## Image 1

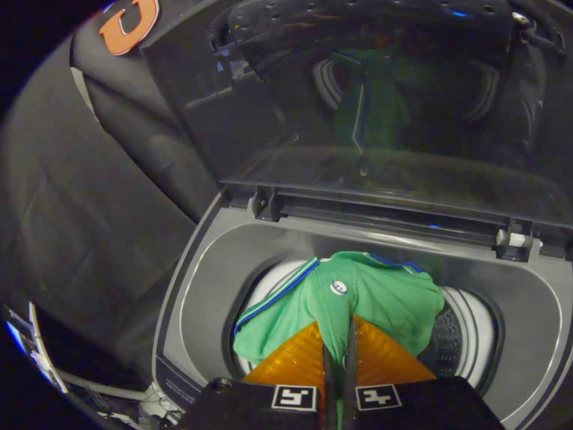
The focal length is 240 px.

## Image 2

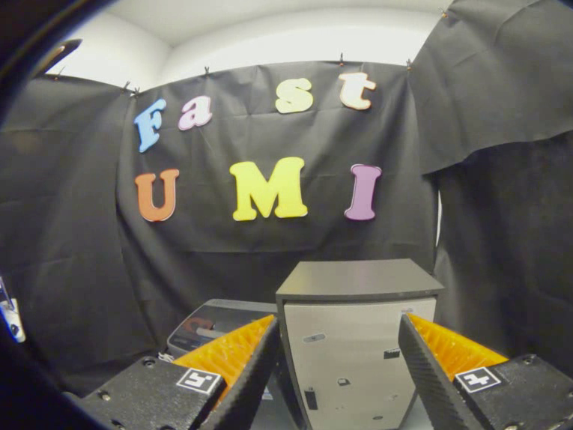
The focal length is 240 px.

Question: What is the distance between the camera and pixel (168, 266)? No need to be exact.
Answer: approximately 72 cm

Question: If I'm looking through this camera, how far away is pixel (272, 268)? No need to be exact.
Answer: approximately 67 cm

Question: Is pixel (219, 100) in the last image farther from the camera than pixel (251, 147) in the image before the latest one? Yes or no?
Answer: yes

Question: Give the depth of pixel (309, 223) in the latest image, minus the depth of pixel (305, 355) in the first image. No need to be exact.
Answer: 55 cm

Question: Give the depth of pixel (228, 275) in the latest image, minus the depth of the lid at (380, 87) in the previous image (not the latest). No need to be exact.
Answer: 58 cm

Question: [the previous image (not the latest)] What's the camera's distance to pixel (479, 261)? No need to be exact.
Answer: approximately 13 cm

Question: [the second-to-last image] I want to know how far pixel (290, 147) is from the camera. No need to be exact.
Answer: approximately 18 cm

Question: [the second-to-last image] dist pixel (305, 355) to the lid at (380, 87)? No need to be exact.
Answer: approximately 17 cm

